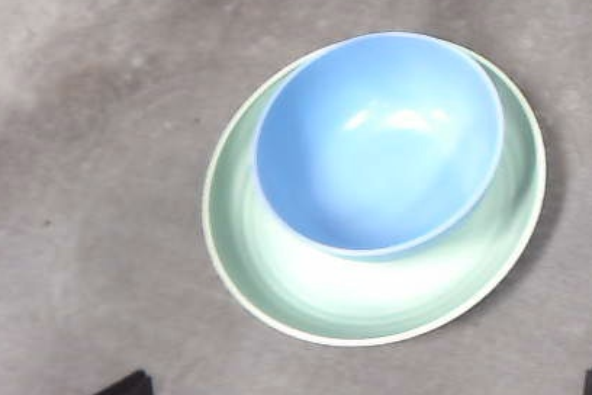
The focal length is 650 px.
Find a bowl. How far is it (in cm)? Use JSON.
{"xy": [377, 144], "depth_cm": 41.0}
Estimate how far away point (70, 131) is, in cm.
47.4
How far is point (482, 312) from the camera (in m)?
0.356
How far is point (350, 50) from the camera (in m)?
0.387
